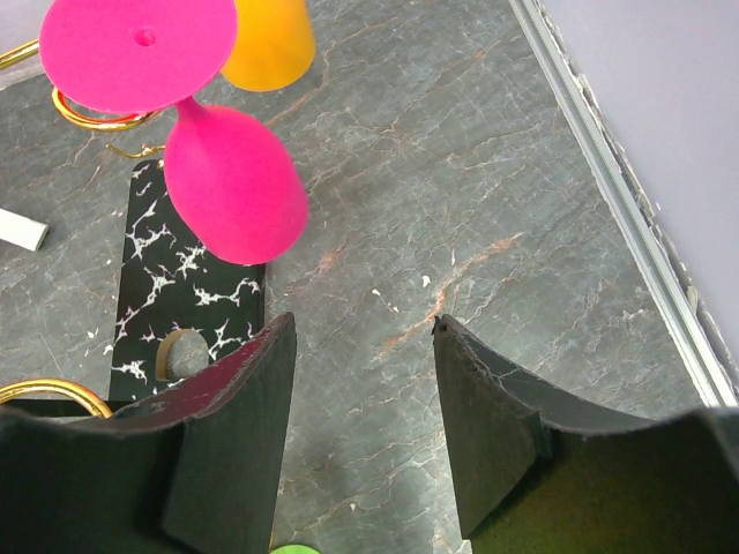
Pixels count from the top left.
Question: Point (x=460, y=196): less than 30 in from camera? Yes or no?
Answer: yes

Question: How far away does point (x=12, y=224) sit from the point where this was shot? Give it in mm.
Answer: Roughly 459 mm.

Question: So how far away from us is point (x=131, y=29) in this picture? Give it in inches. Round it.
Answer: Approximately 7 in.

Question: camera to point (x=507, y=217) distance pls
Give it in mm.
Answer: It's 425 mm away.

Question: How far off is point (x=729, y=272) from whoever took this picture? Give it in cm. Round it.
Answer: The depth is 38 cm.

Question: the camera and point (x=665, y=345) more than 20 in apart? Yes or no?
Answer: no

